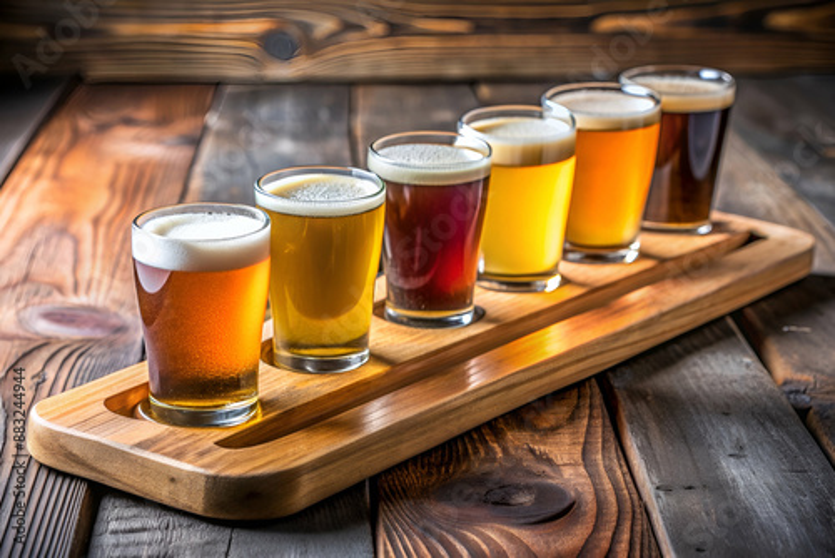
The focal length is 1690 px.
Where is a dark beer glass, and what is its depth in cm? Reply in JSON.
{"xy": [431, 224], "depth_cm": 85.9}
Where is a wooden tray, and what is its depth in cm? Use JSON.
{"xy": [416, 381], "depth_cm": 83.9}
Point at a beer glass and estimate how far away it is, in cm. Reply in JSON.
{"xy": [202, 309], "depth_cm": 75.4}
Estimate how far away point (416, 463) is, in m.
0.78
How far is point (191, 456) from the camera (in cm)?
73.9
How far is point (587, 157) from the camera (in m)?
0.95
